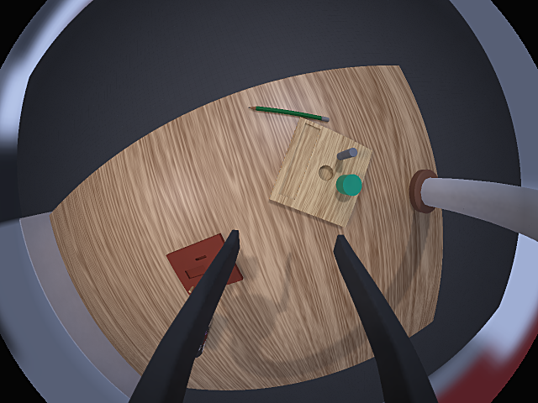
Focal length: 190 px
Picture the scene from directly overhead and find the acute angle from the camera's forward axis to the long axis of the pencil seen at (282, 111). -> About 83°
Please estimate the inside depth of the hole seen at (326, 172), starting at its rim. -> About 12 mm
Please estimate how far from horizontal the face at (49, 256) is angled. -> About 90°
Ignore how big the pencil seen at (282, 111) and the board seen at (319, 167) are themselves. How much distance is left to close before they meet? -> About 5 mm
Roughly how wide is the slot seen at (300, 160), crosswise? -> About 26 mm
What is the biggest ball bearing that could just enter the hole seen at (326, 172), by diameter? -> About 24 mm
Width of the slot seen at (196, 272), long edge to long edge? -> About 18 mm
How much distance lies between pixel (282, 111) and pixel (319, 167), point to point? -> About 108 mm
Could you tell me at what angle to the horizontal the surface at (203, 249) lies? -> About 0°
